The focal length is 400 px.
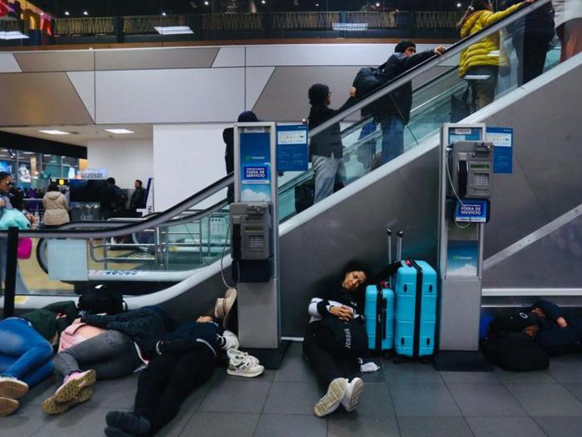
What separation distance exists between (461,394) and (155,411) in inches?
82.0

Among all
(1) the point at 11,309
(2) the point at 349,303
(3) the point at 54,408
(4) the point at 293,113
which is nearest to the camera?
(3) the point at 54,408

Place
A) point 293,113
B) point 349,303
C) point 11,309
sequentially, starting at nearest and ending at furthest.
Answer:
point 349,303 < point 11,309 < point 293,113

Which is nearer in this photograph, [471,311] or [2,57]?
[471,311]

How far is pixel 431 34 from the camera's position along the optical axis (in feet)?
33.7

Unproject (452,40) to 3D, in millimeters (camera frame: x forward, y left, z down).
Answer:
(9823, -4096, -4486)

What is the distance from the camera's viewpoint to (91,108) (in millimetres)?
10273

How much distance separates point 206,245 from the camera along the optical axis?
17.0ft

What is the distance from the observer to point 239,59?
954cm

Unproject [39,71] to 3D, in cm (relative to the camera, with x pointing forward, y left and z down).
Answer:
(1043, 599, -353)

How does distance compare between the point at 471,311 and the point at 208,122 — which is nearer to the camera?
the point at 471,311

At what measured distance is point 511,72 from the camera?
13.3ft

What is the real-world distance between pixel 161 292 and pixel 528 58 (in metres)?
4.55

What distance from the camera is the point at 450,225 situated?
336 centimetres

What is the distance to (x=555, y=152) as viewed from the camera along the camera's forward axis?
12.3 feet

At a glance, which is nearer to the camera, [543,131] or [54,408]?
[54,408]

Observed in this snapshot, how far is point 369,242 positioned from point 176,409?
7.04ft

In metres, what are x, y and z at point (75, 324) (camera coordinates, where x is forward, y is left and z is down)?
(3.46, 1.72, 0.86)

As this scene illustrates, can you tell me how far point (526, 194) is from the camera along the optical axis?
149 inches

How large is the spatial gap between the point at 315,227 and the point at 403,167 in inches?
40.7

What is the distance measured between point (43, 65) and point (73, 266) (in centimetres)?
795

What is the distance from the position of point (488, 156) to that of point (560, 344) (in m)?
1.77

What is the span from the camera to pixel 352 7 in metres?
10.8
